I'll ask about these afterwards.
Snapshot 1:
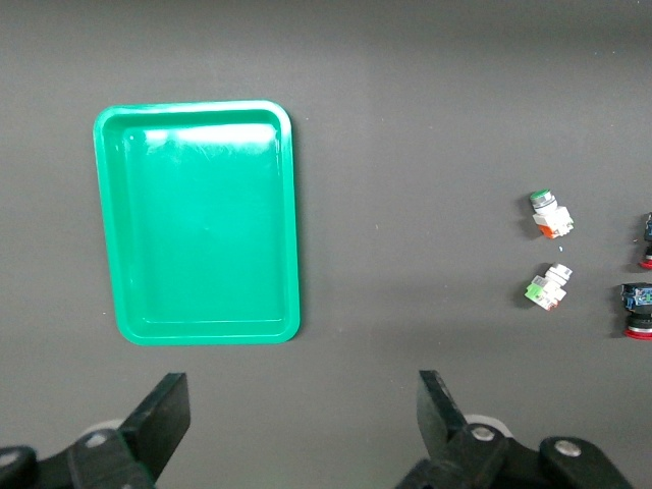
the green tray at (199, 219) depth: 0.564m
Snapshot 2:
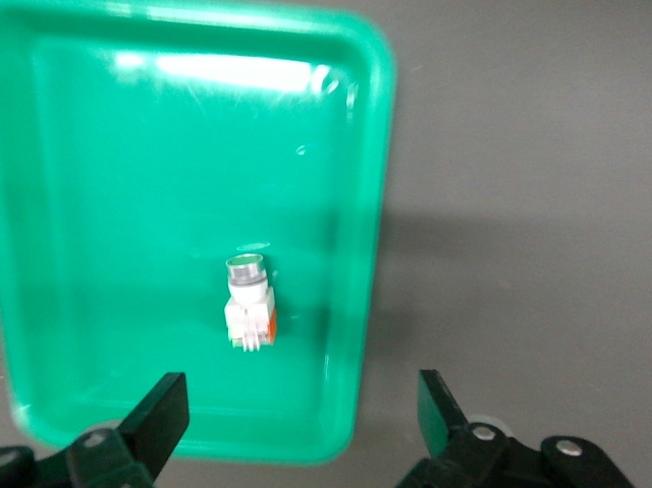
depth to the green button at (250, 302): 0.279m
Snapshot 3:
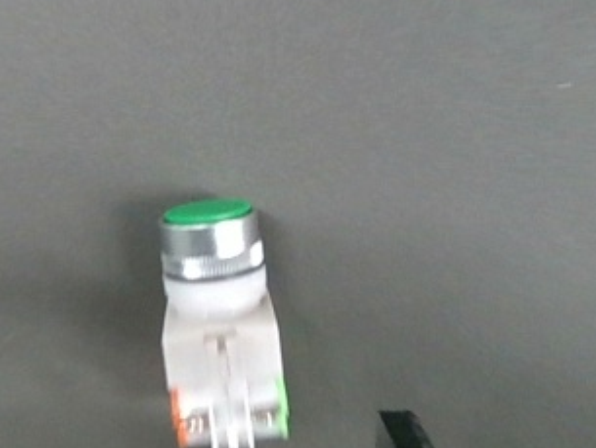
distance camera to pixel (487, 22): 0.221m
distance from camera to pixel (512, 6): 0.221m
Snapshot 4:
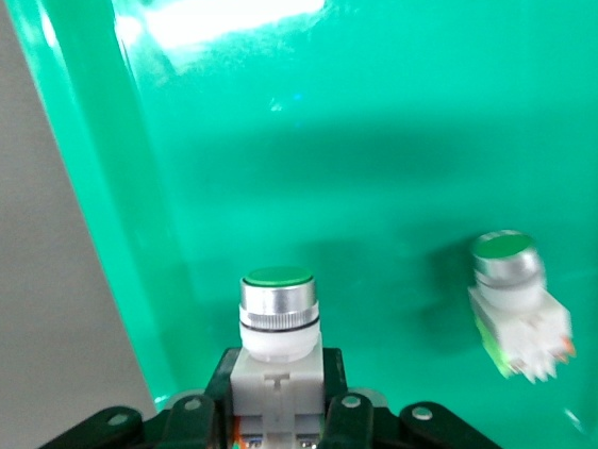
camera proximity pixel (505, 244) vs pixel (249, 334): pixel (249, 334)
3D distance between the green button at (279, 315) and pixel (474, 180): 0.118m
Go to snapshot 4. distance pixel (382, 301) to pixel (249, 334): 0.098m
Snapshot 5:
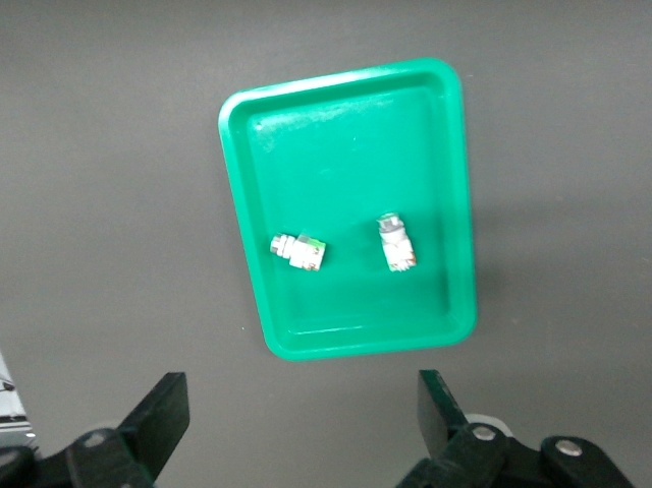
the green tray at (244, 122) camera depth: 0.460m
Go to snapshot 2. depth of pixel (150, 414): 0.121m
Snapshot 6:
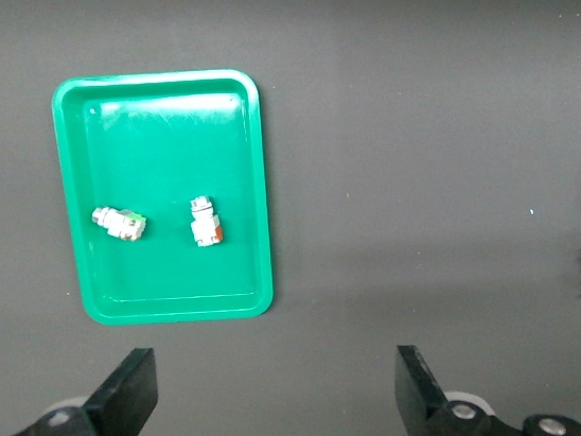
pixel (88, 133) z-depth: 0.564m
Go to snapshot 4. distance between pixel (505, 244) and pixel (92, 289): 0.209m
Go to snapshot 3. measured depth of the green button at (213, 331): 0.195m
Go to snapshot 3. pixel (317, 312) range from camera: 0.234m
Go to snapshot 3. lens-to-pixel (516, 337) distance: 0.244m
